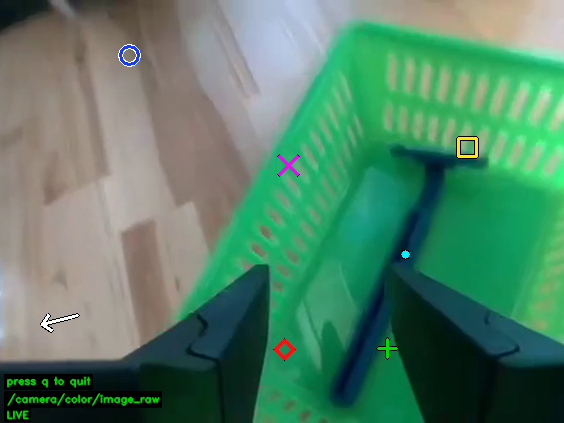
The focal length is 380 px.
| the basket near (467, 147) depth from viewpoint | 15.9 cm |
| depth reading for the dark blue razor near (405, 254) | 15.4 cm |
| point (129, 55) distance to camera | 26.2 cm |
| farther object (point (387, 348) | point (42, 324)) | point (42, 324) |
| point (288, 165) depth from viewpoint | 13.4 cm |
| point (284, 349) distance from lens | 15.6 cm |
